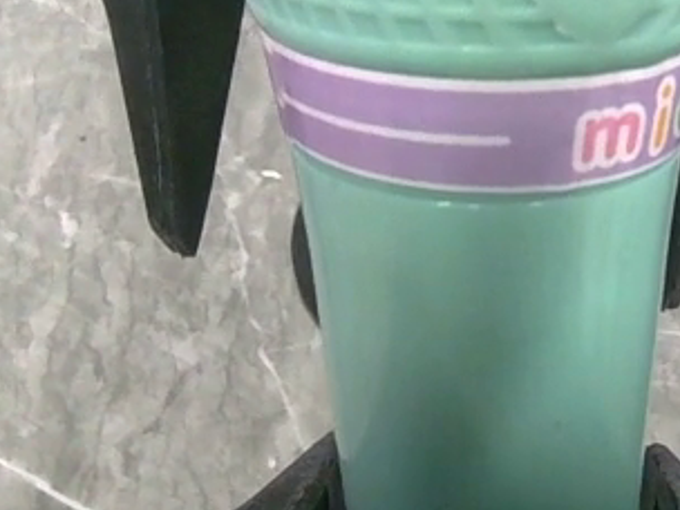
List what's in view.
A mint green tapered object with a purple band, black gripper parts, a partly hidden dark rounded shape and a grey marbled surface.

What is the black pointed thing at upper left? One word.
Gripper

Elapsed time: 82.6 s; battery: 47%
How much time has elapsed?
82.6 seconds

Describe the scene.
A large mint green object with a purple band fills much of the view, close to the camera. Black gripper parts show around it, and behind it is a grey, marble-patterned surface with pale veins.

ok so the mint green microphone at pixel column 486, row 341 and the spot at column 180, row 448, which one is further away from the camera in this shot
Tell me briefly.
Farther: the spot at column 180, row 448

